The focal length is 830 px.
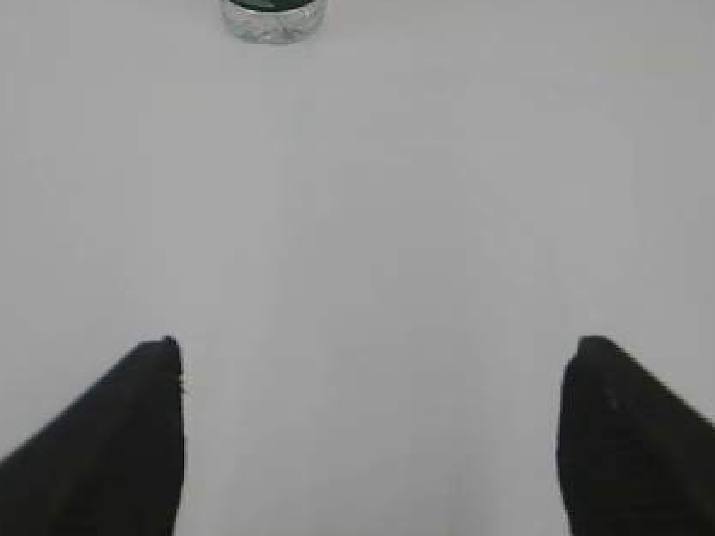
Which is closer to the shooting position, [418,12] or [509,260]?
[509,260]

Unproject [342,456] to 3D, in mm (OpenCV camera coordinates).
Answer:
(-6, 74, 342)

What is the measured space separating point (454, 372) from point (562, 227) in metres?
0.096

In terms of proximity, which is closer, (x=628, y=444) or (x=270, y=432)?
(x=628, y=444)

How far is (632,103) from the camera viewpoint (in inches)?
17.73

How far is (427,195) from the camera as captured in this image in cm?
41.2

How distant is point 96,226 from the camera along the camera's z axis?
397mm

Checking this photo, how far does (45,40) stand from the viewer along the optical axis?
1.515ft

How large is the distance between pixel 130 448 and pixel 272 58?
1.284 feet

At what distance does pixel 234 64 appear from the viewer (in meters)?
0.457

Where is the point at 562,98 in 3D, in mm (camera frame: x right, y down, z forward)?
(112, -93, 450)

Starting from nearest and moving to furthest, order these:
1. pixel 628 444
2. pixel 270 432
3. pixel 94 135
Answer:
pixel 628 444 → pixel 270 432 → pixel 94 135

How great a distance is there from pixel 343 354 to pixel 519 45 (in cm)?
22.1

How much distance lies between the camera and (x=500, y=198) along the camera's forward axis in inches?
16.24

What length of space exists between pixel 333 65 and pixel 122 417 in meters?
0.388

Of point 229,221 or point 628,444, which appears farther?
point 229,221

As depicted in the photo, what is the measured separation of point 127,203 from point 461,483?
0.661 ft

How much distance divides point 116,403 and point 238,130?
0.348 meters

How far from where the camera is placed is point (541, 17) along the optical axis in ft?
1.595

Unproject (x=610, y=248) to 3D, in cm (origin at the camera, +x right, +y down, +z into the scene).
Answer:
(12.0, -0.9, 39.8)

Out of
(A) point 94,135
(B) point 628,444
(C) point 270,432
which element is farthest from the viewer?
(A) point 94,135

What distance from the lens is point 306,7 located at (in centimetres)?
45.0

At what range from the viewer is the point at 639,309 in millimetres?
381
